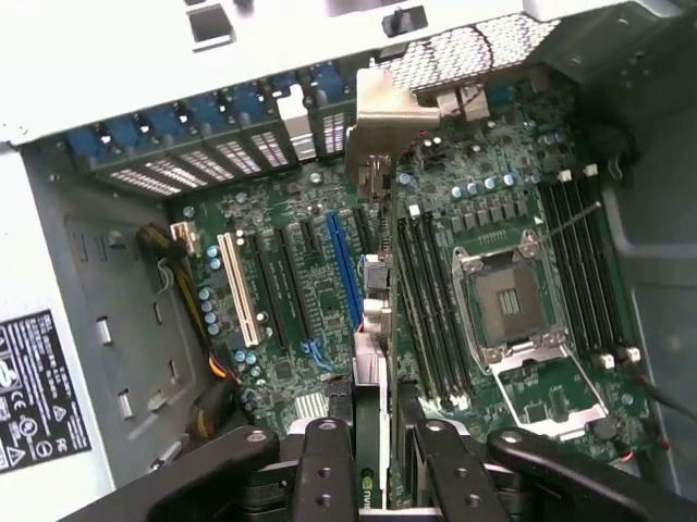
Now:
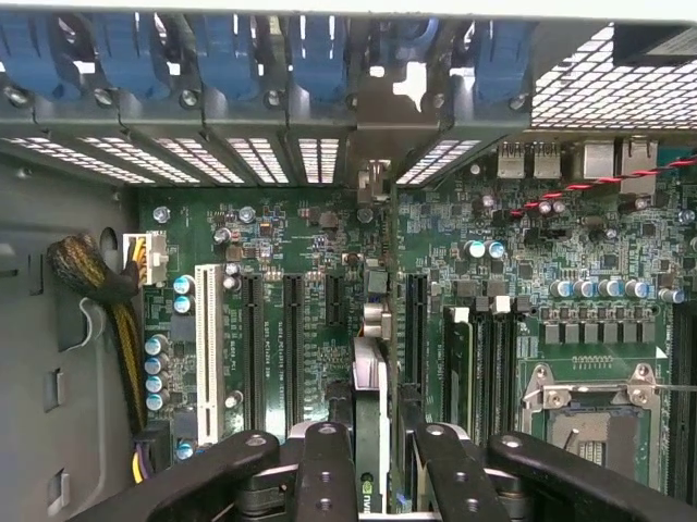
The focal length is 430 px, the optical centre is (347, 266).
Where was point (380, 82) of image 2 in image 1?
[279, 98]
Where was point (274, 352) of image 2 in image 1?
[281, 282]
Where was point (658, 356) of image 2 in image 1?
[537, 222]
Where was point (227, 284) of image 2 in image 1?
[239, 242]
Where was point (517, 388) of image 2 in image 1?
[445, 267]
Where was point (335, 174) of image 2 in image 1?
[287, 157]
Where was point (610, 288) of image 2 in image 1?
[487, 184]
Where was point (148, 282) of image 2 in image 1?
[191, 251]
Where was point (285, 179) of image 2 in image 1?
[259, 169]
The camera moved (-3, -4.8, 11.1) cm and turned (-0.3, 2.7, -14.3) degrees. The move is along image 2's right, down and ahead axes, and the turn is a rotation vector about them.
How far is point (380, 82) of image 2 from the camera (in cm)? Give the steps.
In image 1: (279, 98)
Lens distortion: small
Without the rotation = (279, 98) rotated by (0.3, -2.7, 14.3) degrees = (303, 80)
Shift in x = 303 - 380 = -77 px
Pixels from centre = 303 - 347 = -44 px
Depth = (focal length * move right - pixels from centre * move ahead) / shift = (430 * (-3) - (-44) * 11.1) / (-77) = (-1290 - (-488.4)) / (-77) = -801.6 / (-77) = 10.4 cm
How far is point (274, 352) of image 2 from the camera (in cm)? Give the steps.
In image 1: (281, 282)
Lens distortion: small
Without the rotation = (281, 282) rotated by (0.3, -2.7, 14.3) degrees = (259, 260)
Shift in y = 260 - 352 = -92 px
Pixels from centre = 260 - 266 = -6 px
Depth = (focal length * move down - pixels from centre * move ahead) / shift = (430 * (-4.8) - (-6) * 11.1) / (-92) = (-2064 - (-66.6)) / (-92) = -1997.4 / (-92) = 21.7 cm
